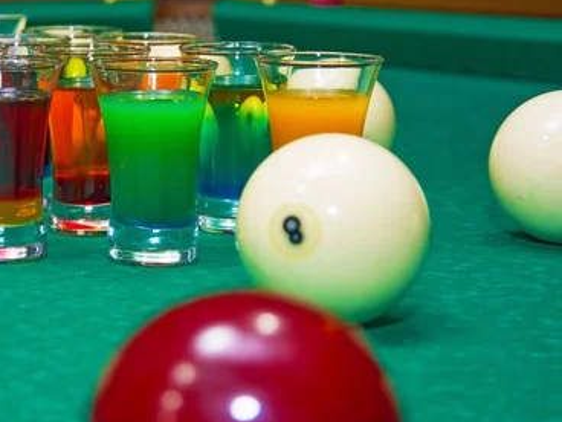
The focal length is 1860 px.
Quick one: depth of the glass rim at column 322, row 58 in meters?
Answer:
0.826
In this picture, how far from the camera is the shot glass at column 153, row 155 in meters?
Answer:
0.749
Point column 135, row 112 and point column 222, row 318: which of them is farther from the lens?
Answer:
point column 135, row 112
